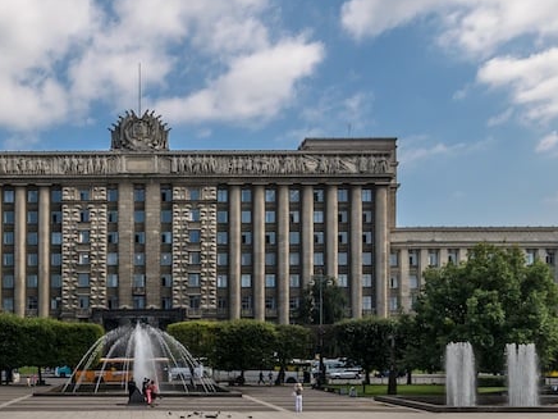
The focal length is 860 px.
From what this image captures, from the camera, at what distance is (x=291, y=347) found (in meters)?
70.4

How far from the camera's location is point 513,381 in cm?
4435

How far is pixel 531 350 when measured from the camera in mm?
44788

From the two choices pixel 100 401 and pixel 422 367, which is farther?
pixel 422 367

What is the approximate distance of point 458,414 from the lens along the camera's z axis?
37.9m

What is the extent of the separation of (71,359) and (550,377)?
3718cm

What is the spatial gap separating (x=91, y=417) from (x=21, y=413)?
3.59 meters

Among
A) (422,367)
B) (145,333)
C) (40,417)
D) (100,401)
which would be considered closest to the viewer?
(40,417)

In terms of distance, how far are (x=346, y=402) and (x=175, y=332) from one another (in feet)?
110

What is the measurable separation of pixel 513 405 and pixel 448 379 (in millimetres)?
3159

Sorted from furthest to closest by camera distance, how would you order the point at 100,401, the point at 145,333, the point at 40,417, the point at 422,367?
the point at 145,333 → the point at 422,367 → the point at 100,401 → the point at 40,417

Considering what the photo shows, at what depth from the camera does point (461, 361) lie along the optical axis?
44.0 m

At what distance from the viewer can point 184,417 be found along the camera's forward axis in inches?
1315

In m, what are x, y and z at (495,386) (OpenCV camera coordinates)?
(14.35, 11.90, 61.56)

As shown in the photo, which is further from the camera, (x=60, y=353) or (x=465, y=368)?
(x=60, y=353)

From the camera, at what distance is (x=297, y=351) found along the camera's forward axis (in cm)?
7078

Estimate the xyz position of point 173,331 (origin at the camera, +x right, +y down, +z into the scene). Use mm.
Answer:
(-9567, 11001, 77335)

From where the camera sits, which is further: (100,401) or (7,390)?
(7,390)

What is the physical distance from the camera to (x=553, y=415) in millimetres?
38211

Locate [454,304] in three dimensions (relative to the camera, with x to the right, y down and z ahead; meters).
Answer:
(9.05, 4.96, 47.39)

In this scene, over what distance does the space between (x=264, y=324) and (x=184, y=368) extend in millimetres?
9454

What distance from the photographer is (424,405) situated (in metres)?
41.0

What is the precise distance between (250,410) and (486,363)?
576 inches
